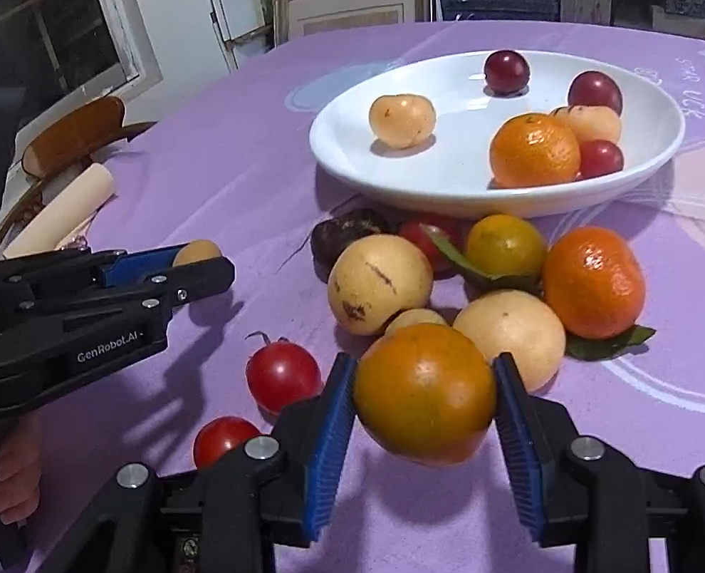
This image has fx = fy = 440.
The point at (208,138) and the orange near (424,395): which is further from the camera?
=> point at (208,138)
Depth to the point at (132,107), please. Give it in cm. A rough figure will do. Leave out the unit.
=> 121
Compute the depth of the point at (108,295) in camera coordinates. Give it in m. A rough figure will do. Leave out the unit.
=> 0.15
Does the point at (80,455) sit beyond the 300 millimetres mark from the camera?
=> Nope
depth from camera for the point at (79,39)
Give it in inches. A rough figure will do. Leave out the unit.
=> 45
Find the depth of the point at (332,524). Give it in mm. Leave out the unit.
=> 146
